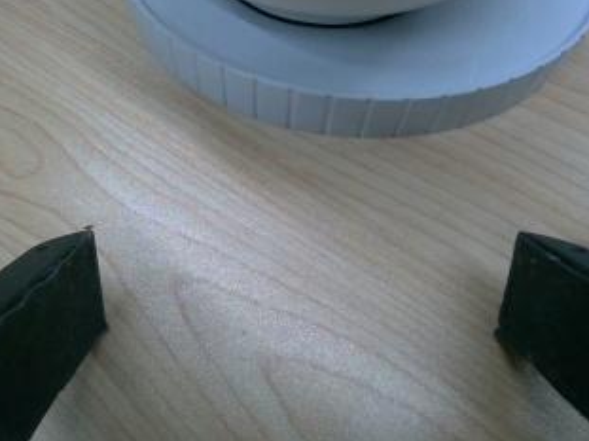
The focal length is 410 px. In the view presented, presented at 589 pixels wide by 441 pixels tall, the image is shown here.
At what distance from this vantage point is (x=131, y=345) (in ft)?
0.298

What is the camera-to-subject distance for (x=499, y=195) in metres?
0.115

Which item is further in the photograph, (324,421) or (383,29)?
(383,29)

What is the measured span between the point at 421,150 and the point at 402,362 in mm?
59

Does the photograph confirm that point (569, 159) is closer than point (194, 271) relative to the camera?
No

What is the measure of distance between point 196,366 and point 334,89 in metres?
0.077

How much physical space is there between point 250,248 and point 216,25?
0.067m

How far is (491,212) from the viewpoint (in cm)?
11.2

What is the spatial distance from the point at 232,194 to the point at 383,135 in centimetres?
4.7

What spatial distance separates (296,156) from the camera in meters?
0.117

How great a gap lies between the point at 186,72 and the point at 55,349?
0.088 meters

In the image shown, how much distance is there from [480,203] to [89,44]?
0.431ft

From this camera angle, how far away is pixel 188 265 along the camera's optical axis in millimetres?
100

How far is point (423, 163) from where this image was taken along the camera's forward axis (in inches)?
4.64

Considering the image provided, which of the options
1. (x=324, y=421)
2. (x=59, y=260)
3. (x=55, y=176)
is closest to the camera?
(x=59, y=260)

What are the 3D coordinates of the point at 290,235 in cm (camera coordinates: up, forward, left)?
(-0.4, 10.5, 0.1)

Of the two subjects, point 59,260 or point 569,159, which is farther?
point 569,159

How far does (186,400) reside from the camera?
0.284ft

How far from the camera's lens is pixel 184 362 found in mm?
90

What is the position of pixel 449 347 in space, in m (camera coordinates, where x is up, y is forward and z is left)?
(-0.029, 0.096, -0.035)

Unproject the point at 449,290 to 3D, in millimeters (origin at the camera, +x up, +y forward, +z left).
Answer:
(-17, 102, -37)

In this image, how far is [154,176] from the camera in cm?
11.1

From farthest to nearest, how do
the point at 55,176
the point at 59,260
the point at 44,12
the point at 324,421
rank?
1. the point at 44,12
2. the point at 55,176
3. the point at 324,421
4. the point at 59,260
